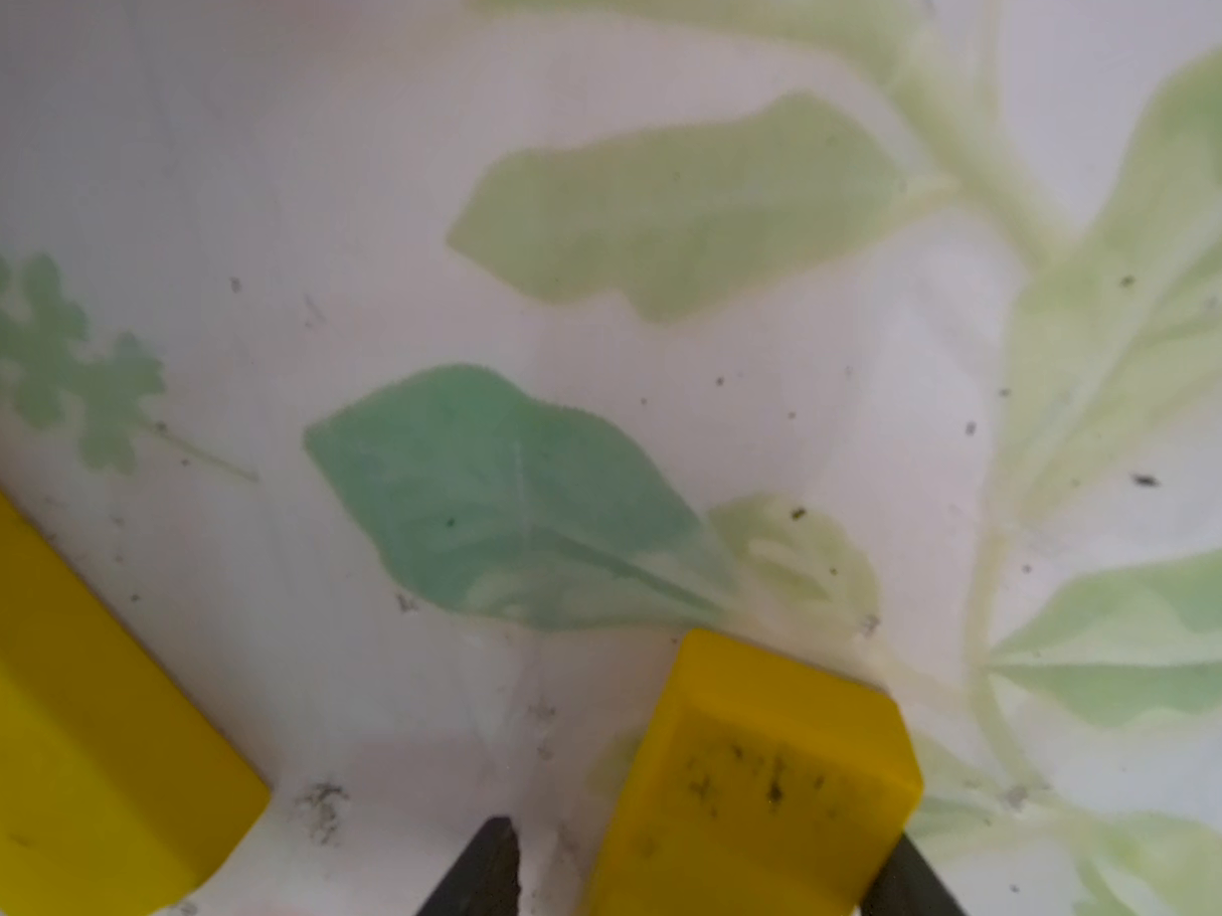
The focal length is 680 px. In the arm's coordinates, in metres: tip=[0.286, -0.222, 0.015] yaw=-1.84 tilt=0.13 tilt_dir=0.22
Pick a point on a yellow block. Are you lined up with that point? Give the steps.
Yellow block: at (734, 893)
Going straight down, the gripper lands at: (695, 856)
Gap right in the image ≈ 0.005 m
Gap up in the image ≈ 0.007 m, after correcting for the viewing angle (in raw pixels, the point is below the landing spot)
Image right, in the arm's axes = (cos(yaw), sin(yaw)) = (cos(-1.84), sin(-1.84)) = (-0.266, -0.964)
Image up, in the arm's axes = (-sin(yaw), cos(yaw)) = (0.964, -0.266)
Move = gap right × image right + gap up × image up = 0.005 × (-0.266, -0.964) + 0.007 × (0.964, -0.266) = (0.005, -0.007) m
Target = tip + move = (0.286, -0.222) + (0.005, -0.007) = (0.291, -0.229) m
Distance to move = √(0.005² + (-0.007)²) = 0.009 m
Lined up (within 0.02 m)? 0.009 < 0.02, so yes
